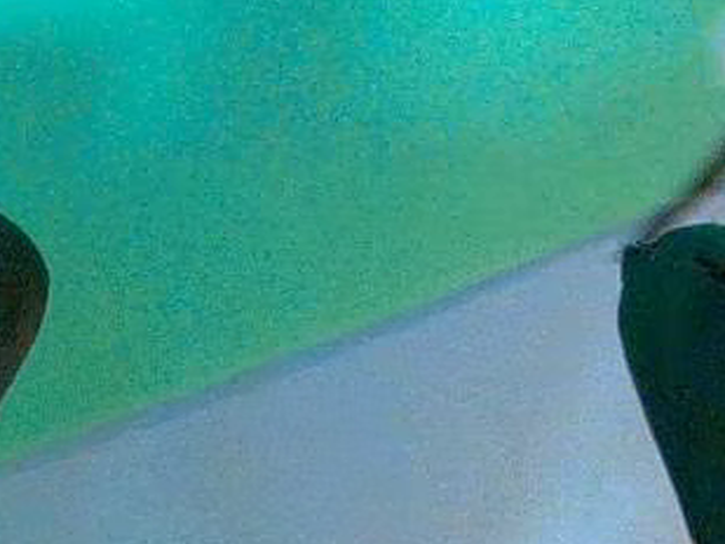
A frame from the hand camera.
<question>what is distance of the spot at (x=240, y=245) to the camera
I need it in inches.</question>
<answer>The camera is 14.2 inches from the spot at (x=240, y=245).</answer>
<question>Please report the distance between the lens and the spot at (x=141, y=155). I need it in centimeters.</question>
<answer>It's roughly 32.0 centimeters from the lens.</answer>
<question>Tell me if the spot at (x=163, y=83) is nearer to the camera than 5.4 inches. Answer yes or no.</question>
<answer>no</answer>
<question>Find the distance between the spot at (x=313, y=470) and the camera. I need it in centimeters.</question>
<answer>46.9 centimeters from the camera.</answer>
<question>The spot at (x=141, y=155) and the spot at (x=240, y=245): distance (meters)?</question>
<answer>They're about 0.058 meters apart.</answer>
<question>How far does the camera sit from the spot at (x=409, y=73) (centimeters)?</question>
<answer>Maybe 34.7 centimeters.</answer>
